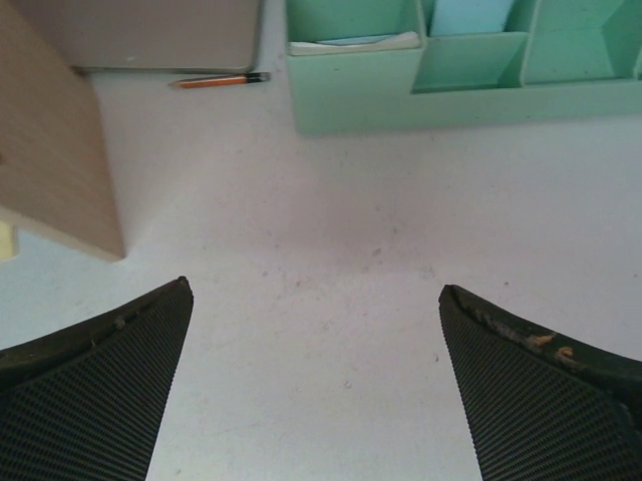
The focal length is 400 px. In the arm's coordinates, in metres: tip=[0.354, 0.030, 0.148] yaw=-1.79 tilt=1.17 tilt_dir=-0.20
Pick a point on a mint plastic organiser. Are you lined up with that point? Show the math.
Mint plastic organiser: pixel (565, 59)
Spot straight below the gripper: (323, 326)
Offset right in the picture ≈ 0.176 m
Offset up in the picture ≈ 0.192 m
Picture right, in the arm's axes = (cos(yaw), sin(yaw)) = (cos(-1.79), sin(-1.79)) = (-0.217, -0.976)
Picture up, in the arm's axes = (-sin(yaw), cos(yaw)) = (0.976, -0.217)
Move = offset right × picture right + offset up × picture up = 0.176 × (-0.217, -0.976) + 0.192 × (0.976, -0.217) = (0.149, -0.213) m
New position = tip + move = (0.354, 0.030) + (0.149, -0.213) = (0.503, -0.183) m
Length of the move = √(0.149² + (-0.213)²) = 0.260 m
Lined up (within 0.02 m)? 0.260 ≥ 0.02, so no
